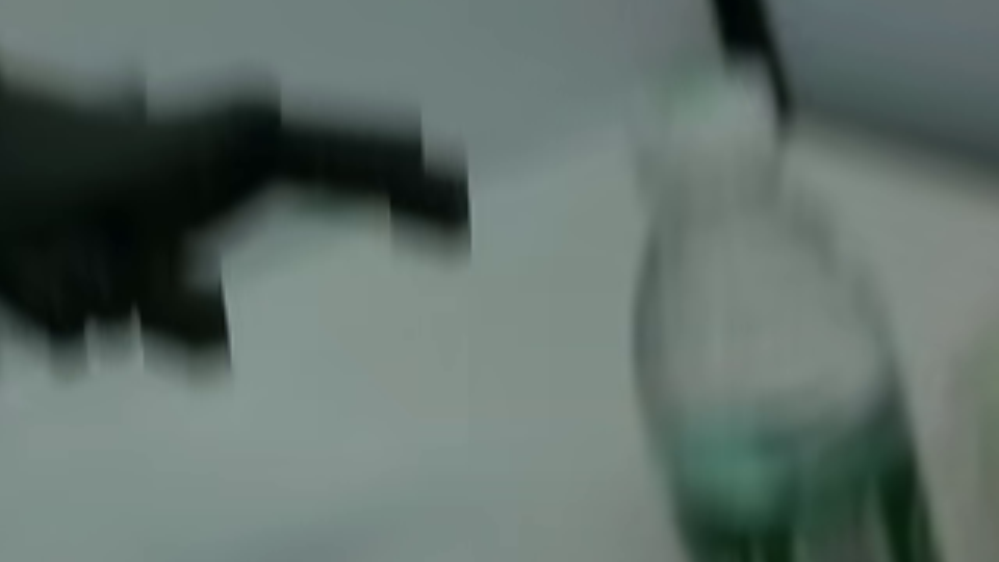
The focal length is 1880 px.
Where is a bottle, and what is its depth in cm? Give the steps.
Position in the image: (763, 345)
Opposite edges: (661, 459), (899, 394)
Apparent span = sqrt((899 - 661)**2 + (459 - 394)**2) = 247 px
True span ~ 5.4 cm
Distance from the camera = focal length * true span / apparent span = 1880 * 5.4 / 247 = 41.1 cm
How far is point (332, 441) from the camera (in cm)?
64.3
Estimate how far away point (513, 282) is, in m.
0.709
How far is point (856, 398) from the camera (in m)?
0.419
